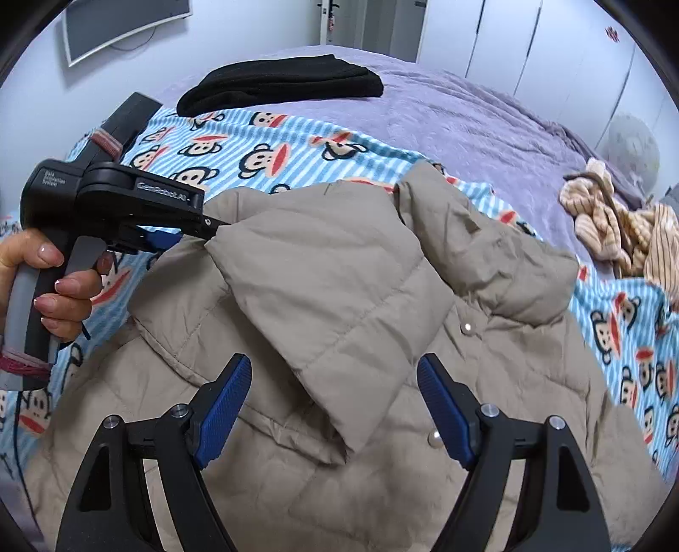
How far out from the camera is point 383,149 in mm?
337

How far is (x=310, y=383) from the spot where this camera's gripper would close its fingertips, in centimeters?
2.6

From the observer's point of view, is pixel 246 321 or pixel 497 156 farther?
pixel 497 156

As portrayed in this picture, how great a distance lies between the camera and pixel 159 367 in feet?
0.53

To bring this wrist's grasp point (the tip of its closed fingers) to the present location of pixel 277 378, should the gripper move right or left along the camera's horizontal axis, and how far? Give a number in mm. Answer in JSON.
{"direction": "left", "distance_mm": 39}

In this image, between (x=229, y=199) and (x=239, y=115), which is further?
(x=239, y=115)

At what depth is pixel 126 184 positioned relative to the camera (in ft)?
0.34

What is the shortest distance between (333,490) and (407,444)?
60mm

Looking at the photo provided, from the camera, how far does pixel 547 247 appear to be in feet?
0.76

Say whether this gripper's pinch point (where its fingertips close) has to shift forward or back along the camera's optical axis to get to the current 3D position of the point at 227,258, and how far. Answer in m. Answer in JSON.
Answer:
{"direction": "forward", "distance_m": 0.035}

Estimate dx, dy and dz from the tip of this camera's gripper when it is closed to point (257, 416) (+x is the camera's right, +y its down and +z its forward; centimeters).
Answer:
(-5.2, 4.9, 2.9)

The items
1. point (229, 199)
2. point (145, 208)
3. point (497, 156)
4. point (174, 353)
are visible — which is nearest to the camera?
point (145, 208)

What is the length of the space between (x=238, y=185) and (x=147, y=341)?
8.25 inches

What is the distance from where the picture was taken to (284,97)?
45.7 cm

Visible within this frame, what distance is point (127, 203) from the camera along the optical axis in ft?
0.35

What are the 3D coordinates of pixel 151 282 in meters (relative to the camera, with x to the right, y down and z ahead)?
(-0.162, -0.007, 0.193)

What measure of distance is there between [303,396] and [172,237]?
0.549 ft

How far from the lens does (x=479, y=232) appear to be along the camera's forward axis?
22.9cm

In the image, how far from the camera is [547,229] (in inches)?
13.70

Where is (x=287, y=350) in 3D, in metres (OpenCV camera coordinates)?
(-0.026, 0.035, 0.149)

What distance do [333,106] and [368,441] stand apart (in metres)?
0.55

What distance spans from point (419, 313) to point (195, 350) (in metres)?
0.17

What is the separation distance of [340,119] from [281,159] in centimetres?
14.5

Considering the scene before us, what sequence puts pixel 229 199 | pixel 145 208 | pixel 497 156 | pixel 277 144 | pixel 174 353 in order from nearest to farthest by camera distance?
1. pixel 145 208
2. pixel 174 353
3. pixel 229 199
4. pixel 277 144
5. pixel 497 156

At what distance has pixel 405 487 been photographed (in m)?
0.14

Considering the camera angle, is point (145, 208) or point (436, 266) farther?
point (436, 266)

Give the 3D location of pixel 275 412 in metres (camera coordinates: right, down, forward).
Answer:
(-0.039, 0.084, 0.162)
